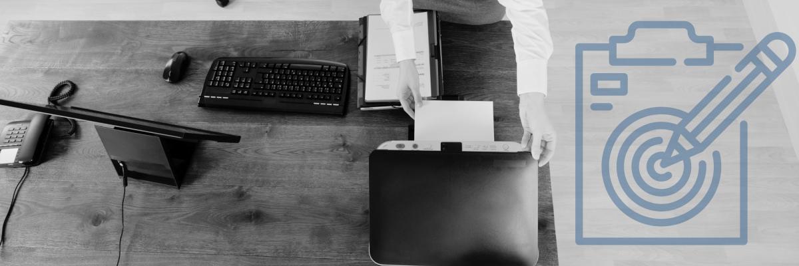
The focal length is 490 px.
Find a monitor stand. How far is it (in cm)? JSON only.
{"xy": [147, 155], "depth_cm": 134.2}
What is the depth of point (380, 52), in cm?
145.2
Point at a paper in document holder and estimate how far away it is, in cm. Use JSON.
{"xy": [455, 122], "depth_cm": 130.2}
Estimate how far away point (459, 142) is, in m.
1.253
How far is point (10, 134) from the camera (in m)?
1.469
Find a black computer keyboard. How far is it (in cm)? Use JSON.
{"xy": [277, 84], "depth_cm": 145.8}
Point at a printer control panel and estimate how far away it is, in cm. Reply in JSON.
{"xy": [452, 145], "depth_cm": 124.7}
